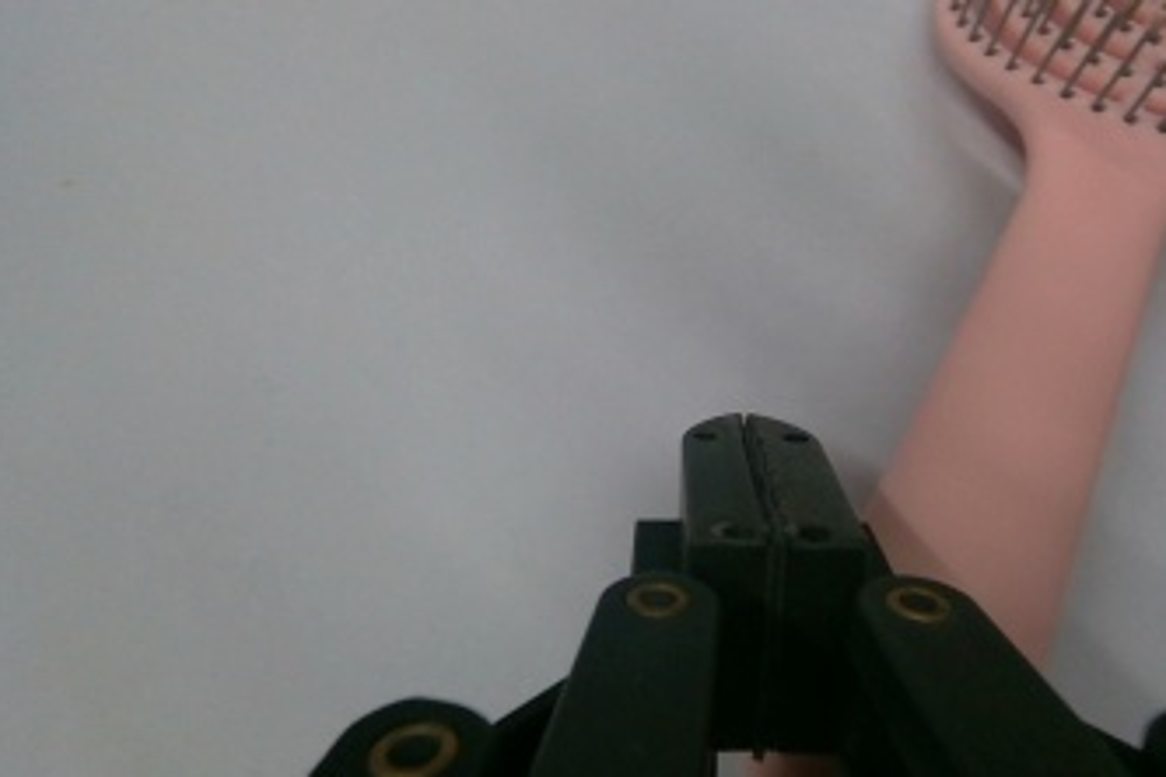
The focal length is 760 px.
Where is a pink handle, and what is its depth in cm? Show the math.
Location: (975, 516)
Edge pixels: (946, 355), (1112, 422)
Size in pixels = sqrt((1112 - 946)^2 + (422 - 355)^2) = 179 px
Physical size ≈ 2.2 cm
Distance = focal length * physical size / size in pixels = 760 * 2.2 / 179 = 9.3 cm
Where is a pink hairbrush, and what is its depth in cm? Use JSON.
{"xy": [1160, 96], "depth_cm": 11.9}
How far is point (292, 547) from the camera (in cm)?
12.3
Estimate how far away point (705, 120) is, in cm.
13.8
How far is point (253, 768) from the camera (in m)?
0.115
